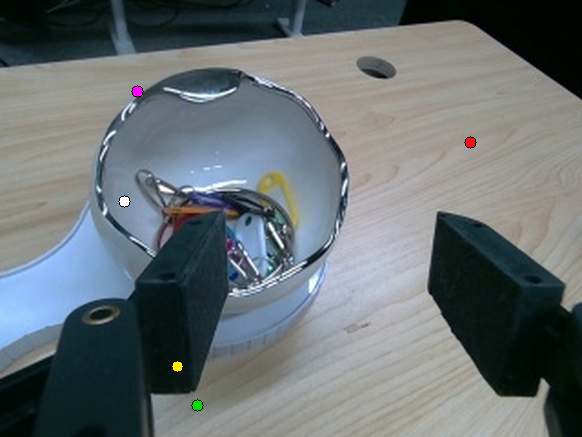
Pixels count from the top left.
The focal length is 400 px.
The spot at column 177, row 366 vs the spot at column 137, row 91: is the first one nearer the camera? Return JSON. {"answer": true}
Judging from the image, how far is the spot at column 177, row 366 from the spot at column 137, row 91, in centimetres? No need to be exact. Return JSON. {"answer_cm": 35}
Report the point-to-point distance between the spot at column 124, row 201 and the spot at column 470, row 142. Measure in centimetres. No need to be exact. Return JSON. {"answer_cm": 35}
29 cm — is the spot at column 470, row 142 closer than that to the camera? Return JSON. {"answer": false}
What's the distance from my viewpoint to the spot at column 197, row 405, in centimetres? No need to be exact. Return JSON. {"answer_cm": 21}
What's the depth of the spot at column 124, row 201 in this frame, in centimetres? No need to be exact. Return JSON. {"answer_cm": 22}
